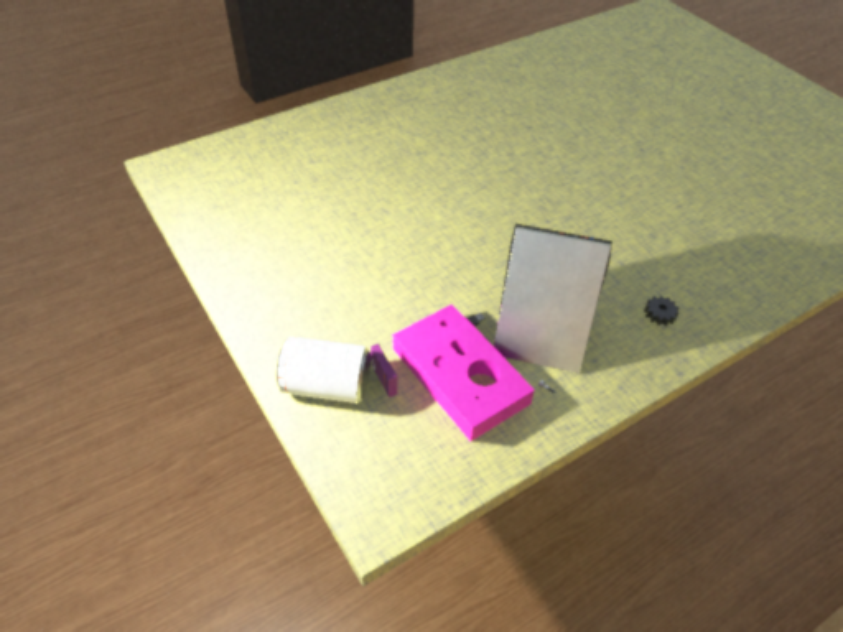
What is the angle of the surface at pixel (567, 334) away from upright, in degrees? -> 27°
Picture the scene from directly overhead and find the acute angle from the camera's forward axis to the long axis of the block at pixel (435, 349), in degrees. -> 36°
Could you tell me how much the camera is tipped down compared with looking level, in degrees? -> 49°
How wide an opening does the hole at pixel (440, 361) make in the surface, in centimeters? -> 2cm
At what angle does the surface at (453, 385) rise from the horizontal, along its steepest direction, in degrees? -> 0°
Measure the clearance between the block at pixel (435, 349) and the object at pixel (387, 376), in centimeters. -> 3cm
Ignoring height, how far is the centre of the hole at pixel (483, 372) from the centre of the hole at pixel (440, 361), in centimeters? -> 6cm
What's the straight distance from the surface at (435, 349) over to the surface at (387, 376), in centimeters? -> 8cm
